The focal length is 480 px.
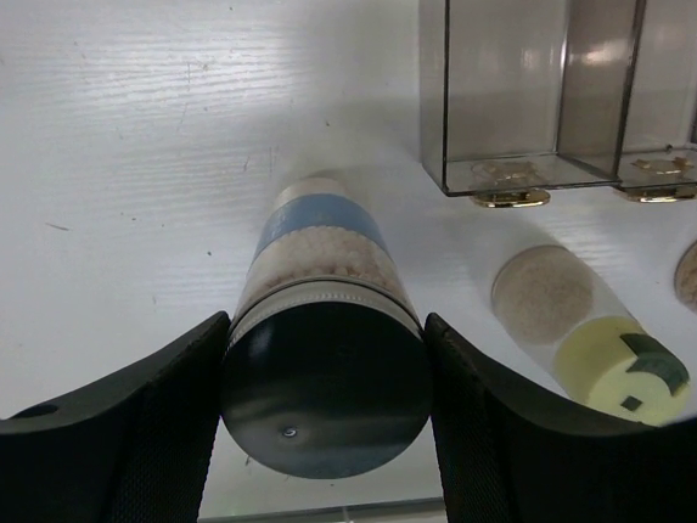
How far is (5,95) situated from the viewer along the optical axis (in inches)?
9.67

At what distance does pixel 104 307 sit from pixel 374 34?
22.6 centimetres

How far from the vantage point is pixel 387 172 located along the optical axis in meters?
0.27

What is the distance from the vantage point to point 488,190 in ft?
0.70

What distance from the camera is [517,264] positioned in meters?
0.29

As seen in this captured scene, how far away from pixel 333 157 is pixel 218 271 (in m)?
0.10

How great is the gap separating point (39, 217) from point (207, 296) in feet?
0.34

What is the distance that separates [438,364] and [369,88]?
0.587 ft

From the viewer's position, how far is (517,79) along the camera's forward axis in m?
0.26

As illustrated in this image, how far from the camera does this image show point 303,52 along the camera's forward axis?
24.7 centimetres

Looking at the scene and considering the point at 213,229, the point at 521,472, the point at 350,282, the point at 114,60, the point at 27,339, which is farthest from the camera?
the point at 27,339

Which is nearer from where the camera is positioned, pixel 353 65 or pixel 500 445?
pixel 500 445

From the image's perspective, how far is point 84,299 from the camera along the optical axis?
0.29 m

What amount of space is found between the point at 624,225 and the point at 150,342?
0.31m

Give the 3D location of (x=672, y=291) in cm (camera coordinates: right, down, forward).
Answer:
(21.6, 2.0, 31.6)

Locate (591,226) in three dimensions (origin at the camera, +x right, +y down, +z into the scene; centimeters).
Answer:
(15.0, -2.1, 29.5)

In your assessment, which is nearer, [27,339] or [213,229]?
[213,229]

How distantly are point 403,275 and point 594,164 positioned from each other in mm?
122

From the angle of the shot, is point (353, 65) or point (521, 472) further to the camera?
point (353, 65)

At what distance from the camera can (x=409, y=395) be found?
0.397 feet

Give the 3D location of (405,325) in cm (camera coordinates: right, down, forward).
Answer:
(1.4, 1.6, 11.8)

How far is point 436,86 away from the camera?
250 millimetres

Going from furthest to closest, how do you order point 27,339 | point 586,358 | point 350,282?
1. point 27,339
2. point 586,358
3. point 350,282
